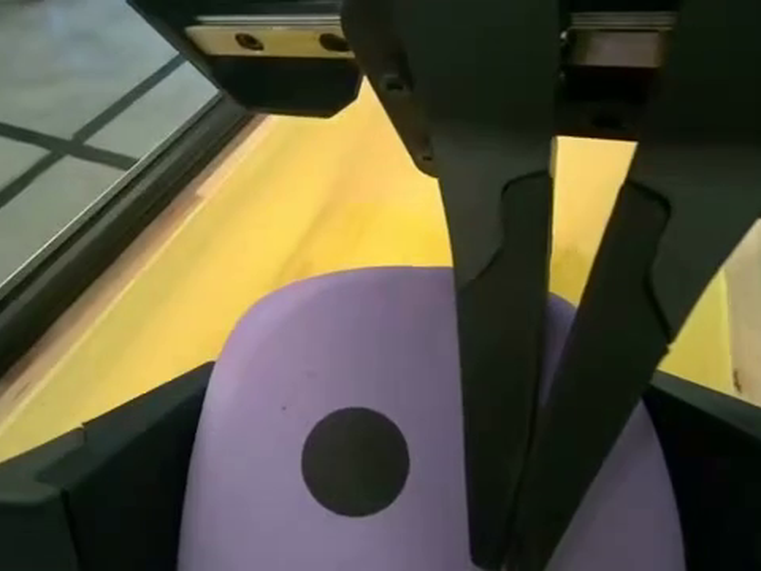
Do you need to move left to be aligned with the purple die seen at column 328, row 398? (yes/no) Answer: yes
